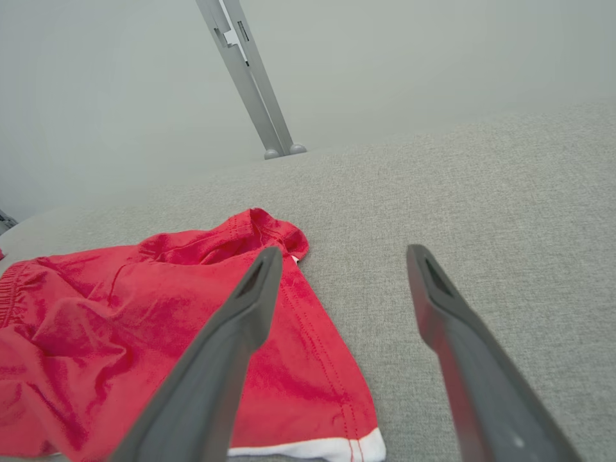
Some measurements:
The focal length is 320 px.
farther target (the spot at (511,43), the spot at (450,319)) = The spot at (511,43)
camera depth of the spot at (445,118) = 646 mm
the spot at (396,146) z distance from camera = 366 mm
lens-to-spot at (485,29) distance = 527 mm
